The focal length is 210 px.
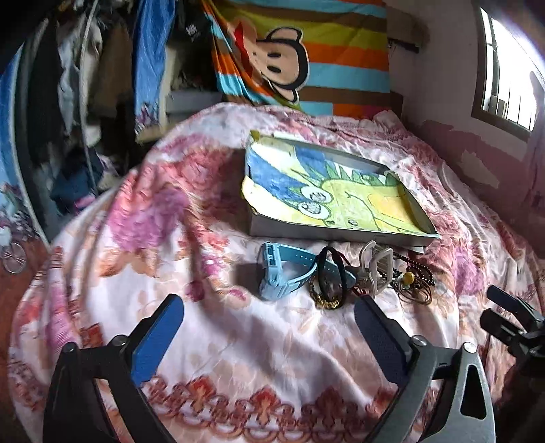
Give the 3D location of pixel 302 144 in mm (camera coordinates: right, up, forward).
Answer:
(71, 199, 413)

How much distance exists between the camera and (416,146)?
41.62 inches

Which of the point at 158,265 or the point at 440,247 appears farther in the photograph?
the point at 440,247

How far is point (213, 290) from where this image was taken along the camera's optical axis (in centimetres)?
17.3

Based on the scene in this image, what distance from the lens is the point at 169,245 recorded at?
203 mm

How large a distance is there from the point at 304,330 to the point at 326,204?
0.21 metres

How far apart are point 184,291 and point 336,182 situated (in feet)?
1.10

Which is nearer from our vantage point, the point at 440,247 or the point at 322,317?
the point at 322,317

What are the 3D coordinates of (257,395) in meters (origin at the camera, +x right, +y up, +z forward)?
(-0.009, -0.119, 0.125)

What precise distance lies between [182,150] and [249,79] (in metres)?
1.12

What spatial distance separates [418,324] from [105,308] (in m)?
0.33

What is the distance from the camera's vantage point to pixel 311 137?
52.2 centimetres

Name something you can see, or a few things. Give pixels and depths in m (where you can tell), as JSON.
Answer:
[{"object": "black hair tie", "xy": [328, 272]}, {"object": "light-blue plastic watch", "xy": [276, 276], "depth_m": 0.184}, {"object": "pink floral bedspread", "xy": [238, 340], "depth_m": 0.157}, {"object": "crayon drawing", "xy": [327, 194], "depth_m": 0.350}]

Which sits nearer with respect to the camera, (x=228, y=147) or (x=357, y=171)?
(x=228, y=147)

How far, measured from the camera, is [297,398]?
0.12 m

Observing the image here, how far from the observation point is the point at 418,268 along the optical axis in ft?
0.93

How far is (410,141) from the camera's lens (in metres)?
1.10

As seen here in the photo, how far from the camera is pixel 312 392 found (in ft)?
0.41
